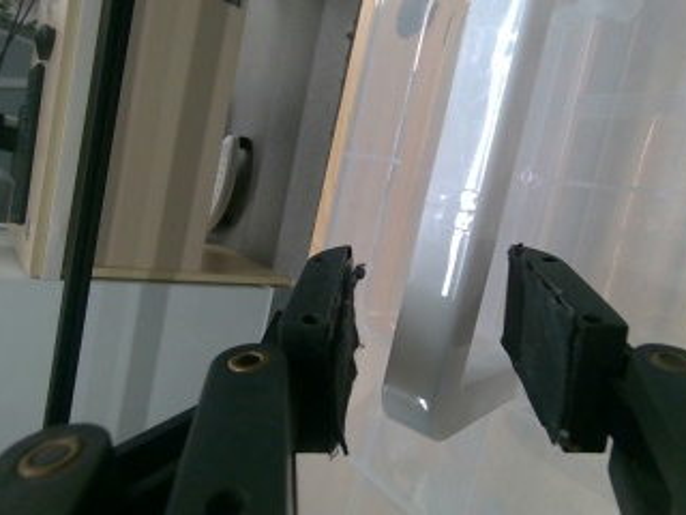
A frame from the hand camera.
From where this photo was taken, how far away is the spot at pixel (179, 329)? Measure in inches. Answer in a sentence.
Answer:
The estimated depth of the spot at pixel (179, 329) from the camera is 54.6 in.
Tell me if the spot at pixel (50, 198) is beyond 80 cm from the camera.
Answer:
yes
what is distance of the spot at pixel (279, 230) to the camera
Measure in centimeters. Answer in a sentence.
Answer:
The spot at pixel (279, 230) has a depth from the camera of 167.4 cm.
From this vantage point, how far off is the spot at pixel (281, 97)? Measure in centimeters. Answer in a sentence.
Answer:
Looking through the camera, the spot at pixel (281, 97) is about 173.8 cm away.
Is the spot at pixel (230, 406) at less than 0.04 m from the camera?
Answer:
no
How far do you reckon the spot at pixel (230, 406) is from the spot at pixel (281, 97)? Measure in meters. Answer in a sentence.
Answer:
The estimated distance from the spot at pixel (281, 97) to the spot at pixel (230, 406) is 1.794 m.
